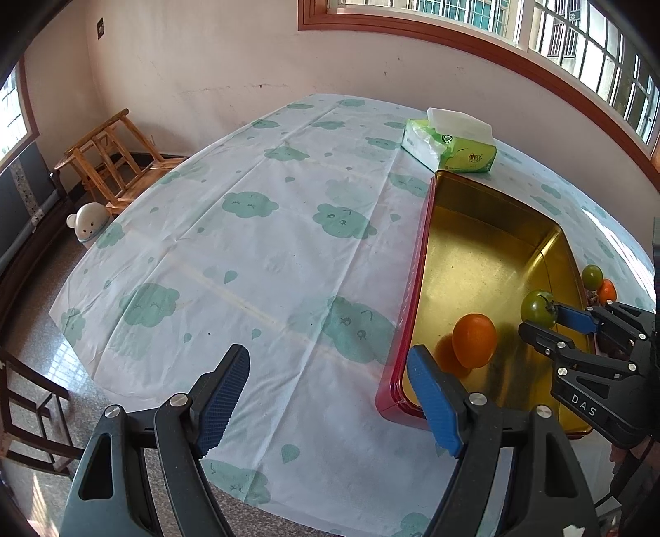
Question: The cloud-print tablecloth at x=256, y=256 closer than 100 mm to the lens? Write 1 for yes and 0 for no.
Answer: 0

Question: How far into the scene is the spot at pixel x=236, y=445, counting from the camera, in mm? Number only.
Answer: 130

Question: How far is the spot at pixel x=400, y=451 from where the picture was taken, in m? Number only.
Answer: 0.131

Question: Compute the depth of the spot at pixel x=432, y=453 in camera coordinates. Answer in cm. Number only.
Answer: 12.9

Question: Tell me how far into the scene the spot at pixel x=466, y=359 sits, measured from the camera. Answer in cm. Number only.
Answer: 14.9

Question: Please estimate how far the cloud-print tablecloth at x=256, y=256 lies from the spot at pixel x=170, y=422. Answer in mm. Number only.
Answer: 174

